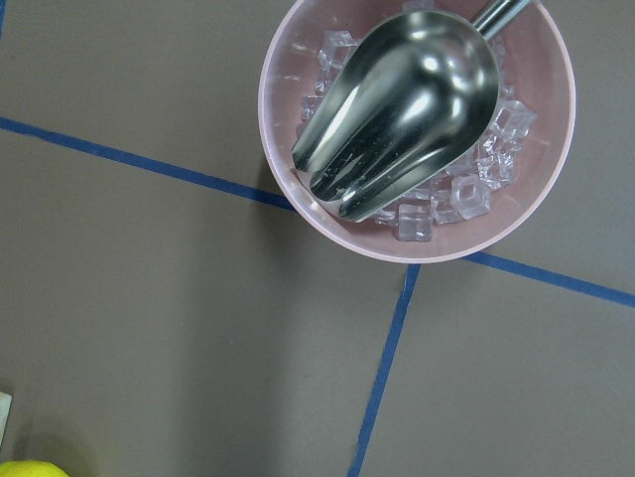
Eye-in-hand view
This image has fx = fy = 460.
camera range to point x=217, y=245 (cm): 39
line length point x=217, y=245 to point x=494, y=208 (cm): 22
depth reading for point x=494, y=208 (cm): 33
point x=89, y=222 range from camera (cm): 40
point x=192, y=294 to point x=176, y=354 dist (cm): 5
